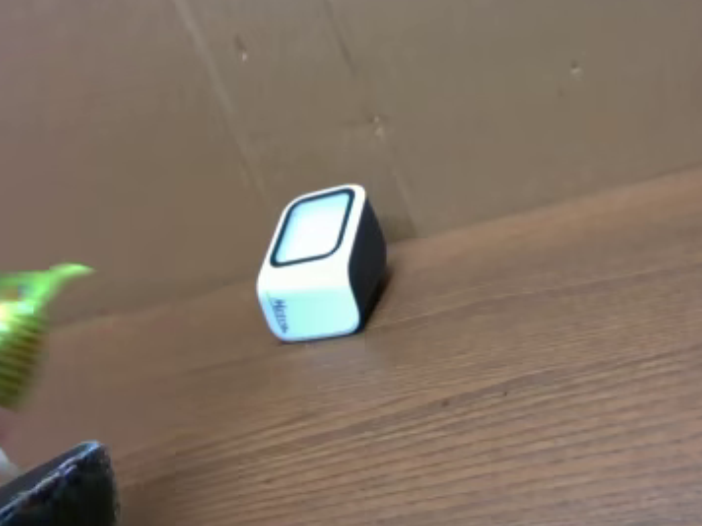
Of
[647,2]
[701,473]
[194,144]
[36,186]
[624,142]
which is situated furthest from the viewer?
[36,186]

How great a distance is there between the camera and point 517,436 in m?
0.36

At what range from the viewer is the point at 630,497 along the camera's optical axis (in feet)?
0.96

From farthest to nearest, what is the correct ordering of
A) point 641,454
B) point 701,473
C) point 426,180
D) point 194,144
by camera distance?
point 194,144 → point 426,180 → point 641,454 → point 701,473

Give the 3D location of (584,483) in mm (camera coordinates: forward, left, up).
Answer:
(309, -116, -110)

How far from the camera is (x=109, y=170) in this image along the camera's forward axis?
73.8cm

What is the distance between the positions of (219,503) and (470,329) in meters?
0.20

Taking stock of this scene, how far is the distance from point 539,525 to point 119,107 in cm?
59.1

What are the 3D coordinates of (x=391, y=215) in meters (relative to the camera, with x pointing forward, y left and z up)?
(0.664, -0.044, 0.049)

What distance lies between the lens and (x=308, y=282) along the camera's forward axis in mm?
526

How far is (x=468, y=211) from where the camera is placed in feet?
2.09

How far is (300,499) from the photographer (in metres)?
0.39

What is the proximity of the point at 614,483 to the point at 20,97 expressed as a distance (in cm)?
70.2

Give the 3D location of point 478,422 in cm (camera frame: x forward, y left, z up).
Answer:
(38.0, -7.7, -9.6)

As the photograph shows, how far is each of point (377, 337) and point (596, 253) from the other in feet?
0.61

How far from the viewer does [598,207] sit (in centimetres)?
55.6

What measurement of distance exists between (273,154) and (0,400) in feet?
1.33

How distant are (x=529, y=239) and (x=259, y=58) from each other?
1.019 feet

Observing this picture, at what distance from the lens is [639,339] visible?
0.38m

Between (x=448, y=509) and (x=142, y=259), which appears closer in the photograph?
(x=448, y=509)

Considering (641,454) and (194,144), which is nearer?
(641,454)

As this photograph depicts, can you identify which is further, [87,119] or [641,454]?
[87,119]

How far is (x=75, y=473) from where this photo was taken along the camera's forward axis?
91mm
